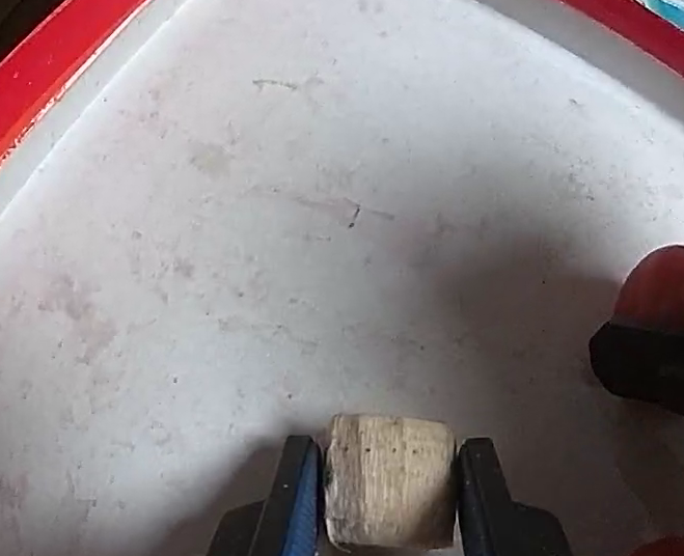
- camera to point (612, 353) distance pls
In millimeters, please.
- around 137 mm
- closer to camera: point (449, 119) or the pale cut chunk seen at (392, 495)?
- the pale cut chunk seen at (392, 495)
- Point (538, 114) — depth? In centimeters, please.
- around 18.3 cm
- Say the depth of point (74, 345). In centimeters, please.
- around 12.8 cm
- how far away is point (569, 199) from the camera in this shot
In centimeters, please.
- around 17.2 cm
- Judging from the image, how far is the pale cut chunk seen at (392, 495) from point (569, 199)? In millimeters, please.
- around 105 mm
